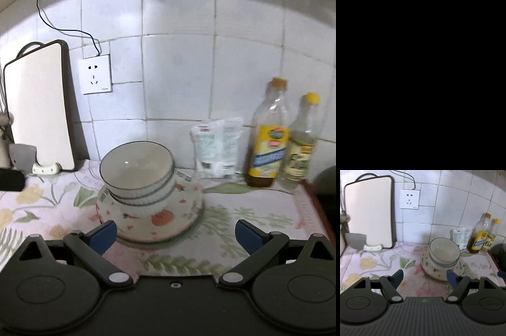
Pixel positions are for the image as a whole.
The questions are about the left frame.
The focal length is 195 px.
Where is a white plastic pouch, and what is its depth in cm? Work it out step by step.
Location: (216, 149)
Opposite edges: (216, 120), (216, 178)
Size in pixels = 178 - 120 = 58 px
Actual size: about 12.7 cm
Depth = focal length * actual size / size in pixels = 195 * 12.7 / 58 = 42.7 cm
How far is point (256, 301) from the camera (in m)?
0.043
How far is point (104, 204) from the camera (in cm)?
36.0
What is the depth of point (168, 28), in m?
0.313
